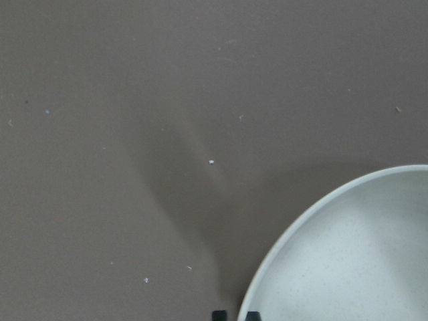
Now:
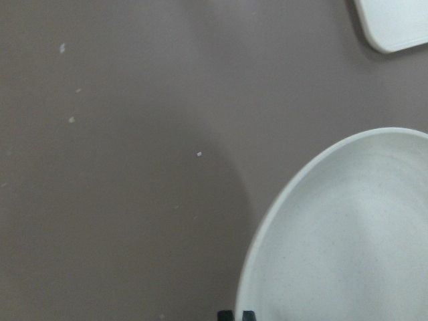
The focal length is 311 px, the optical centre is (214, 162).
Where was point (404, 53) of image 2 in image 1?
out of view
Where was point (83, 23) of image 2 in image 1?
out of view
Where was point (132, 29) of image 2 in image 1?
out of view
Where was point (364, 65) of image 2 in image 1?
out of view
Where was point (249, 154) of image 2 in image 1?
out of view
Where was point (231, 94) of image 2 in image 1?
out of view
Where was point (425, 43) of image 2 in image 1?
out of view
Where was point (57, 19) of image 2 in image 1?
out of view
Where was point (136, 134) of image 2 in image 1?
out of view
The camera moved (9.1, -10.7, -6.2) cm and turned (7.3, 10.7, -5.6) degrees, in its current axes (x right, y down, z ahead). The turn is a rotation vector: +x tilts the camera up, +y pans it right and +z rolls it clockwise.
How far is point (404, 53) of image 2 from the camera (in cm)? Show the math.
In image 1: out of view, so can't triangulate
Depth ≈ 38.8 cm
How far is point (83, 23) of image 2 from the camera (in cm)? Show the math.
In image 1: out of view, so can't triangulate
Depth ≈ 25.5 cm
